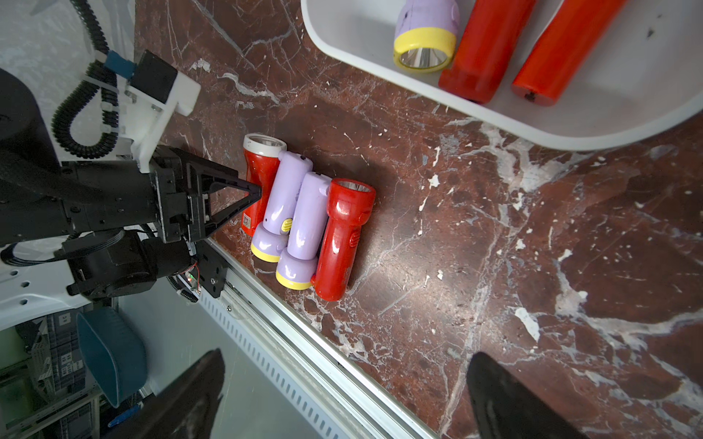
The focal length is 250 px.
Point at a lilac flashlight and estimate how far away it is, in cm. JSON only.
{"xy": [296, 267], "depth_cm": 27.0}
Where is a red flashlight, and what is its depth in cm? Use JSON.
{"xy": [352, 195], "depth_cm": 22.1}
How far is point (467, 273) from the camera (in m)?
0.222
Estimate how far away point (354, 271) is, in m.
0.282
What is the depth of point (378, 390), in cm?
28.7
